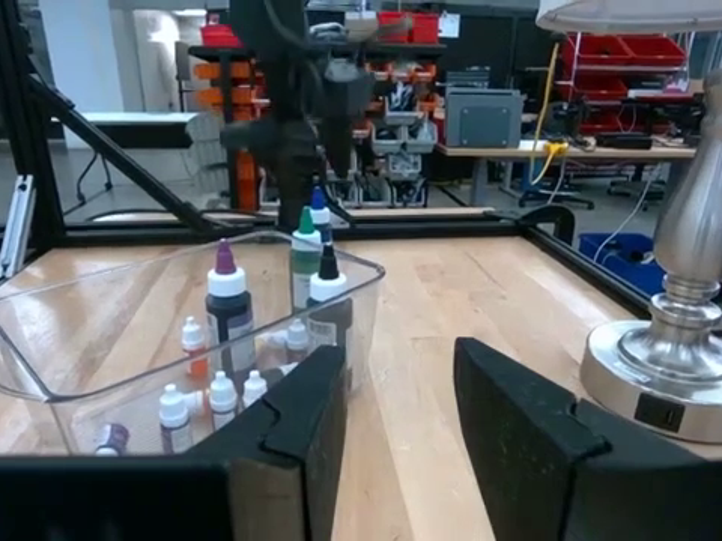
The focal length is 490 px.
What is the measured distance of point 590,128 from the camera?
286.3 centimetres

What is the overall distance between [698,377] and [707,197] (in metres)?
0.134

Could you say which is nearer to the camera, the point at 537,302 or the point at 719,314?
the point at 719,314

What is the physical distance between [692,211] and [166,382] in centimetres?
34.9

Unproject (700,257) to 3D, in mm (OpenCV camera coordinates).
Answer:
(231, -9, 333)

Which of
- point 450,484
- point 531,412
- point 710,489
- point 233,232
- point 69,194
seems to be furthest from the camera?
point 69,194

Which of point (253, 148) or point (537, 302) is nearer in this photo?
point (253, 148)

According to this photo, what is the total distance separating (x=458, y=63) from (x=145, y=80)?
269.7 cm

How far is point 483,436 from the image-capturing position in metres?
0.088

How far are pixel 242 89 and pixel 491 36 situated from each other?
2050 mm

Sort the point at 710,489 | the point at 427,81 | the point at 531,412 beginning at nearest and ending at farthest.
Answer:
the point at 710,489, the point at 531,412, the point at 427,81

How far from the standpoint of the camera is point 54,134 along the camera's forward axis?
69.3 centimetres

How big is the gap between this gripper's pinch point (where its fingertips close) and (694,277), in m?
0.325

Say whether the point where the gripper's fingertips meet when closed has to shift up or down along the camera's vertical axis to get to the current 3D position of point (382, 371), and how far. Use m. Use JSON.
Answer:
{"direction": "down", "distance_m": 0.068}

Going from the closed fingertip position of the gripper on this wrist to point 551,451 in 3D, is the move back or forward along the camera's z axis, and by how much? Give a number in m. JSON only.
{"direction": "back", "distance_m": 0.044}

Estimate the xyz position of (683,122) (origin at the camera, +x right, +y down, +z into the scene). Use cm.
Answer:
(207.5, -95.4, 315.3)

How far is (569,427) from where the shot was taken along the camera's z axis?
66mm

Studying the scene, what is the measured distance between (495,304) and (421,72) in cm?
171.0

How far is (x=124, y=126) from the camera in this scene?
3332 millimetres

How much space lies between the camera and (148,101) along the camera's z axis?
4254 mm

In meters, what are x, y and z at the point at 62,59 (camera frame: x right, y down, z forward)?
(-2.480, -1.754, 3.973)

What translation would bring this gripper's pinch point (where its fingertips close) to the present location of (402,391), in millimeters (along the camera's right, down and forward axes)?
(24, 78, 281)

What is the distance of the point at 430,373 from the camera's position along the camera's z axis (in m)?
0.417

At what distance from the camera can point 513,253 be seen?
70.4 centimetres

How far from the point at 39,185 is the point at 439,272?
1.810 feet

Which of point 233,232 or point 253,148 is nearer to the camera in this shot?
point 253,148

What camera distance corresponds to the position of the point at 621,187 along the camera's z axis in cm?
424.9
